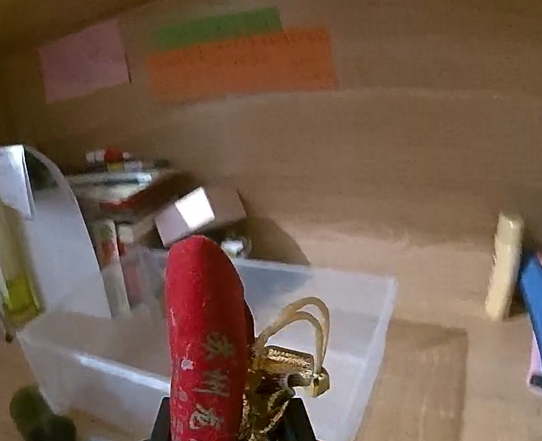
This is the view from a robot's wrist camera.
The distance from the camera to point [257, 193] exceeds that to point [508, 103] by 12.4 centimetres.
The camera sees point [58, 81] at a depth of 49.3 centimetres.
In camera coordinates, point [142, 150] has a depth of 49.2 centimetres.
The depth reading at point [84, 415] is 27.0 centimetres.
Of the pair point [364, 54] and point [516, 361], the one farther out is point [364, 54].
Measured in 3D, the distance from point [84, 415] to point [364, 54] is 40.1 centimetres.
